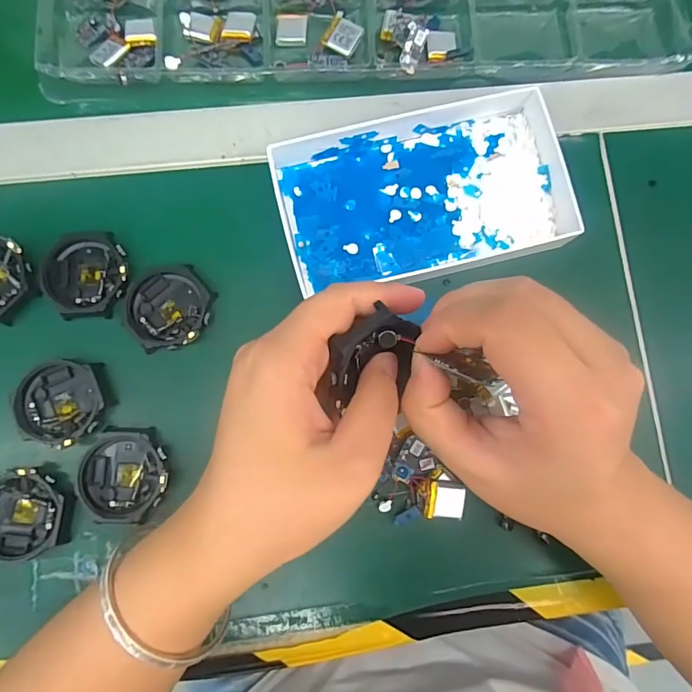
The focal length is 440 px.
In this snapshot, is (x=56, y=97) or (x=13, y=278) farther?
(x=56, y=97)

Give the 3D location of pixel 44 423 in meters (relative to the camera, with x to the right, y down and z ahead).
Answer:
(-0.179, 0.046, 0.262)

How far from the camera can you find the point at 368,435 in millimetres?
169

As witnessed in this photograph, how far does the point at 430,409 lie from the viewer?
174 millimetres

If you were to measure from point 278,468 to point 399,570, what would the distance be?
22.8 cm

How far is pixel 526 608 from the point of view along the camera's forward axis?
0.26 meters

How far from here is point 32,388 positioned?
0.865 ft

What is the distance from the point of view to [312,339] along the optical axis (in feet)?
0.54

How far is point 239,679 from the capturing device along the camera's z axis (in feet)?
1.28

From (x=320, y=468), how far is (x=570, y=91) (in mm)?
310

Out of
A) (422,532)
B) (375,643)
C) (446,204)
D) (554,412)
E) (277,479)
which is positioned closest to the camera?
(554,412)

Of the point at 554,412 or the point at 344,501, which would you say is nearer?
the point at 554,412

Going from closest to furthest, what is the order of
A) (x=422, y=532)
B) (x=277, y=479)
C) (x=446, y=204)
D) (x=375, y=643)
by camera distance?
(x=277, y=479), (x=375, y=643), (x=446, y=204), (x=422, y=532)

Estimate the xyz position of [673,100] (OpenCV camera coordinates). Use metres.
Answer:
(0.246, -0.184, 0.333)

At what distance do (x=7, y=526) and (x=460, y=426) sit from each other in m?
0.26

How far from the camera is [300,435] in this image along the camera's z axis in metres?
0.16

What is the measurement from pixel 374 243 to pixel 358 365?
0.12 meters

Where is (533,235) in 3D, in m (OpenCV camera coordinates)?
(0.120, -0.071, 0.283)

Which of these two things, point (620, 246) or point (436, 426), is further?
point (620, 246)

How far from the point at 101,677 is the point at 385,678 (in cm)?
20.3

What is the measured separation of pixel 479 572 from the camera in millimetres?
323

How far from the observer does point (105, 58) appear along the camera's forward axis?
11.33 inches

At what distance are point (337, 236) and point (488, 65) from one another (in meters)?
0.16
